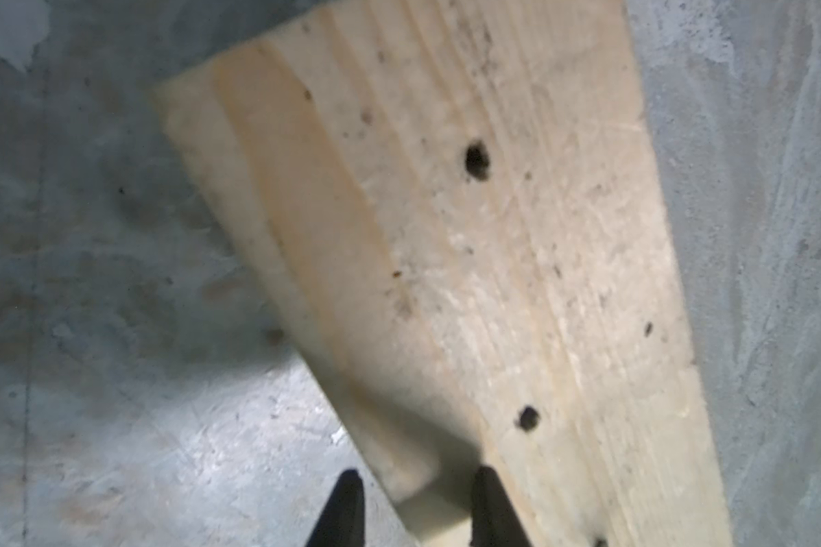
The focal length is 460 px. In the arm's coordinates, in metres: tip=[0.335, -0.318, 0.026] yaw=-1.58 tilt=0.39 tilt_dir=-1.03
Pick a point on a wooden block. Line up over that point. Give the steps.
Wooden block: pixel (414, 146)
Where the gripper would land: (412, 486)
Error right in the picture ≈ -0.002 m
Error up in the picture ≈ 0.066 m
Picture right, in the arm's axes = (cos(yaw), sin(yaw)) = (cos(-1.58), sin(-1.58)) = (-0.009, -1.000)
Picture up, in the arm's axes = (-sin(yaw), cos(yaw)) = (1.000, -0.009)
Move = error right × picture right + error up × picture up = -0.002 × (-0.009, -1.000) + 0.066 × (1.000, -0.009) = (0.066, 0.001) m
Goal = tip + move = (0.335, -0.318) + (0.066, 0.001) = (0.401, -0.317) m
Distance to move = √(0.066² + 0.001²) = 0.066 m
Lined up before the move (within 0.02 m)? 0.066 ≥ 0.02, so no
